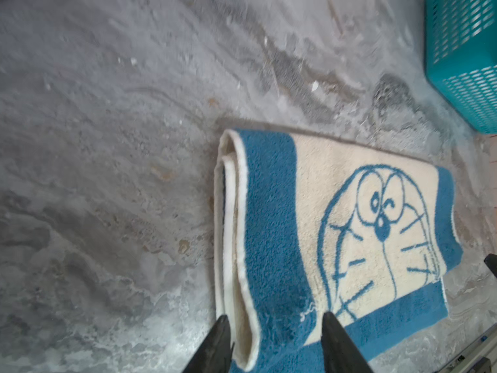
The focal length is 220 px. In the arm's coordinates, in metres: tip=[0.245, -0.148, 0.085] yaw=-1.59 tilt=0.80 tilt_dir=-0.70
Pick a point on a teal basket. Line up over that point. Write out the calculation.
Teal basket: pixel (475, 31)
Where the gripper would land: (224, 294)
Offset right in the image ≈ 0.330 m
Offset up in the image ≈ 0.292 m
Image right, in the arm's axes = (cos(yaw), sin(yaw)) = (cos(-1.59), sin(-1.59)) = (-0.019, -1.000)
Image up, in the arm's axes = (-sin(yaw), cos(yaw)) = (1.000, -0.019)
Move = offset right · image right + offset up · image up = 0.330 · (-0.019, -1.000) + 0.292 · (1.000, -0.019) = (0.286, -0.336) m
Goal = tip + move = (0.245, -0.148) + (0.286, -0.336) = (0.531, -0.484) m
Length of the move = √(0.286² + (-0.336)²) = 0.441 m
Lined up to begin with (within 0.02 m)? 0.441 ≥ 0.02, so no
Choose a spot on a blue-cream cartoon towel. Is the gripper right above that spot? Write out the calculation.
Blue-cream cartoon towel: pixel (335, 236)
Where the gripper would land: (224, 294)
Offset right in the image ≈ 0.096 m
Offset up in the image ≈ 0.034 m
Image right, in the arm's axes = (cos(yaw), sin(yaw)) = (cos(-1.59), sin(-1.59)) = (-0.019, -1.000)
Image up, in the arm's axes = (-sin(yaw), cos(yaw)) = (1.000, -0.019)
Move = offset right · image right + offset up · image up = 0.096 · (-0.019, -1.000) + 0.034 · (1.000, -0.019) = (0.032, -0.097) m
Goal = tip + move = (0.245, -0.148) + (0.032, -0.097) = (0.277, -0.245) m
Length of the move = √(0.032² + (-0.097)²) = 0.102 m
Lined up (within 0.02 m)? 0.102 ≥ 0.02, so no
